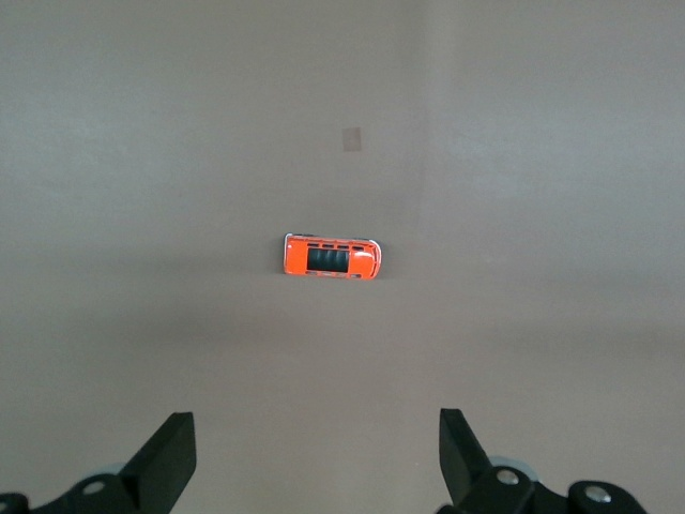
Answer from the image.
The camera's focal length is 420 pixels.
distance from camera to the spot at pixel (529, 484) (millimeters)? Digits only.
101
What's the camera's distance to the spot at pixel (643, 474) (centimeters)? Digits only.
62.3
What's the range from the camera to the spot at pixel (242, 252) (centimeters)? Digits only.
55.3
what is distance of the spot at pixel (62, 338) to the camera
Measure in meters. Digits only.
0.565
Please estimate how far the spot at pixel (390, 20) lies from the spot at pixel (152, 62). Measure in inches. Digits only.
11.8
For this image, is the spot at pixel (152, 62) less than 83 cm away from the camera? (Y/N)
Y
